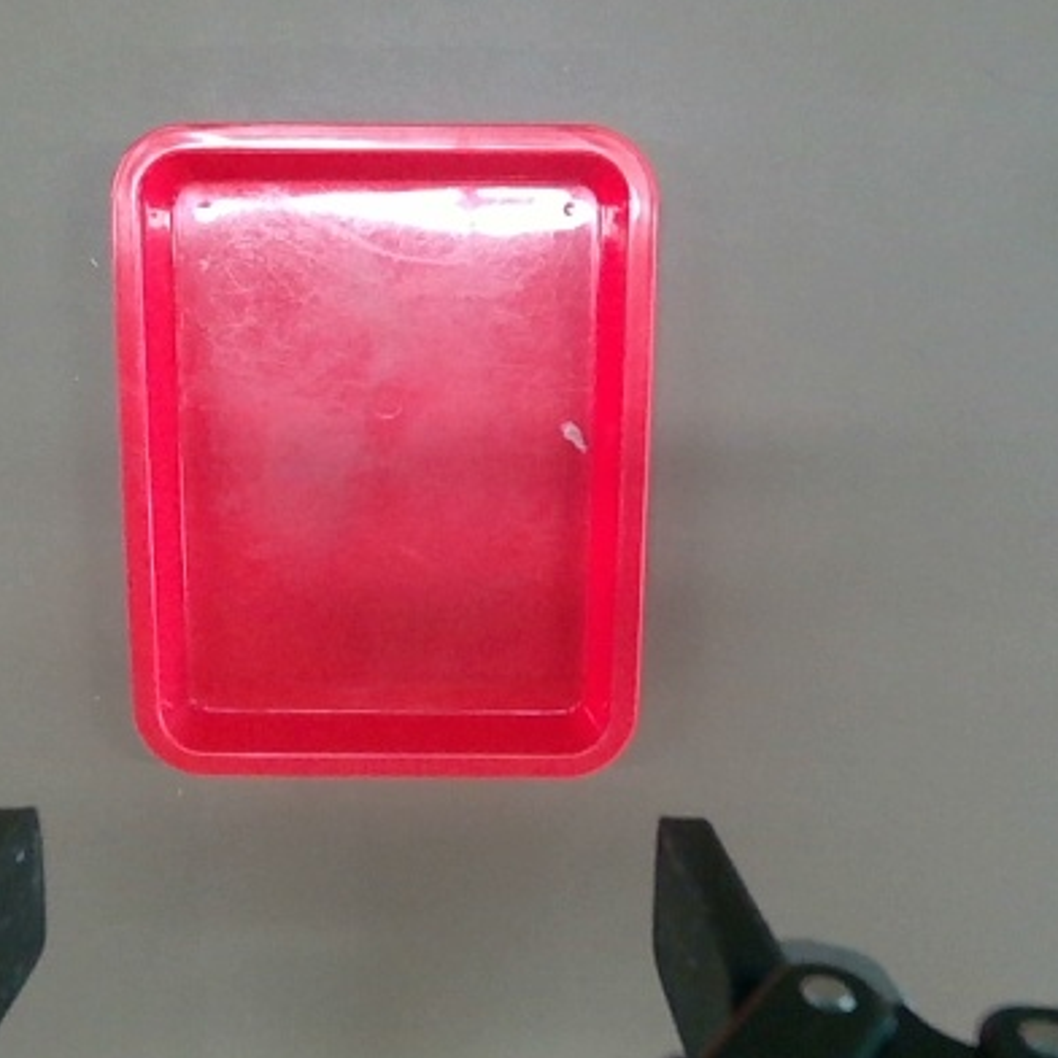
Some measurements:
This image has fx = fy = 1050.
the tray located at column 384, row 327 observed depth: 54.3 centimetres
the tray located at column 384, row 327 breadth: 26.3 centimetres
